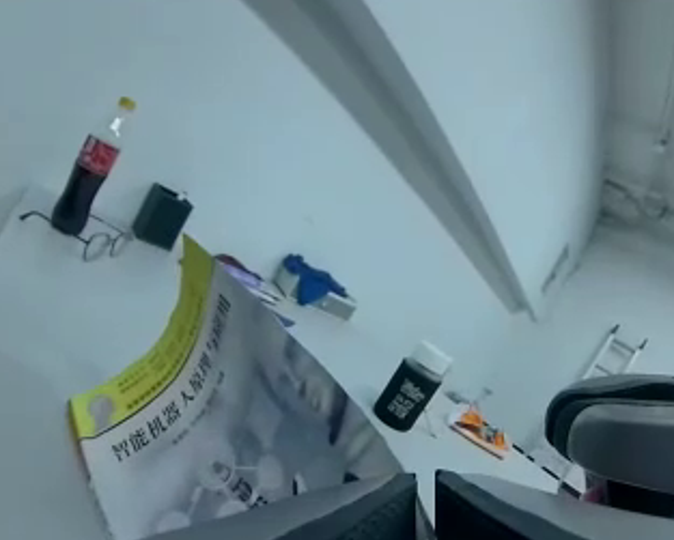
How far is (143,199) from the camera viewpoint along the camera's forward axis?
79.6 centimetres

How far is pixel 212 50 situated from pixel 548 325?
155.79 inches

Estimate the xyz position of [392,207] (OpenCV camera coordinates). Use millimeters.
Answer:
(226, -263, 1343)

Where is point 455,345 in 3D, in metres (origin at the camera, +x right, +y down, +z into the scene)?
(0.918, 0.589, 2.383)

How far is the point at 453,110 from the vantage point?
1.06 metres

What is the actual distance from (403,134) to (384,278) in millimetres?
641

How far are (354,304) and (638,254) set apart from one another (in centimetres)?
386.5

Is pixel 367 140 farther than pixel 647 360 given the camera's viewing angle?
No

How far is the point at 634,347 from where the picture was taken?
100.46 inches

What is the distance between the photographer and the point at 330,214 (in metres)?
1.17

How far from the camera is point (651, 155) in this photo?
1999mm

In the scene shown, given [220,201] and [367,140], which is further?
[367,140]

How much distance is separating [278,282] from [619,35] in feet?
8.63

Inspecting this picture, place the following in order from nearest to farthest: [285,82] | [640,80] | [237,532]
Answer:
1. [237,532]
2. [285,82]
3. [640,80]

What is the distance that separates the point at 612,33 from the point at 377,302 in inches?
94.74

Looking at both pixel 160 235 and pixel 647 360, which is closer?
pixel 160 235

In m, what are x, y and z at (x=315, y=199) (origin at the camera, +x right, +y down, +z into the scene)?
(-0.074, -0.237, 1.103)

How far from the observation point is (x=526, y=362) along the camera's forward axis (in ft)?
10.79

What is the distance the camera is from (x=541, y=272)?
2.54 metres

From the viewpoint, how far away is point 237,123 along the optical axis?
857 mm

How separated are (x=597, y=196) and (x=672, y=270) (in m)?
1.34

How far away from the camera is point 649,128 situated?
181.9 centimetres

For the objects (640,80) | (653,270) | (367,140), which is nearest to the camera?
(367,140)
